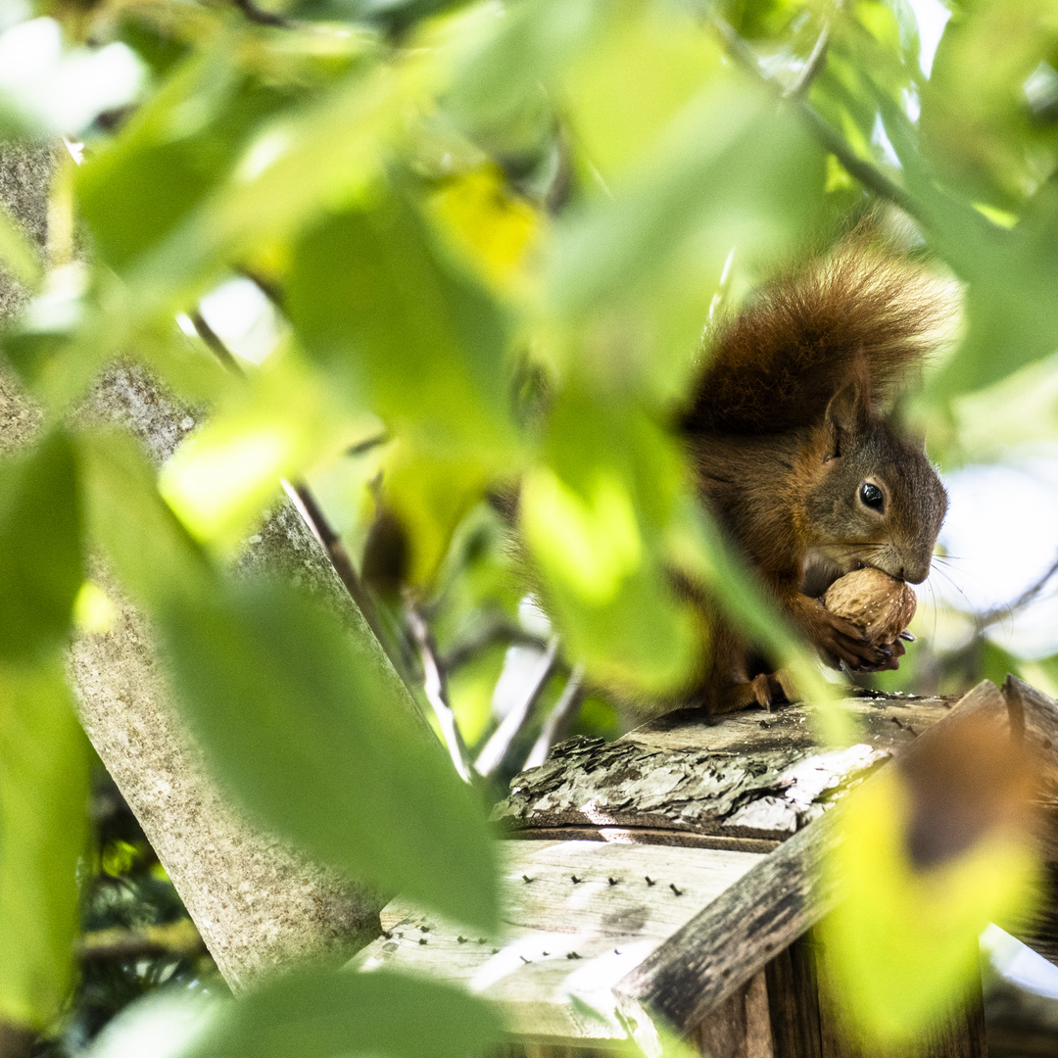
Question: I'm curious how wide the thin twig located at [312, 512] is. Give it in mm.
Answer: approx. 8 millimeters

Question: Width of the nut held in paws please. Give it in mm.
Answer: approx. 36 millimeters

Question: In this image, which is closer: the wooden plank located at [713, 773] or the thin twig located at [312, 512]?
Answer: the wooden plank

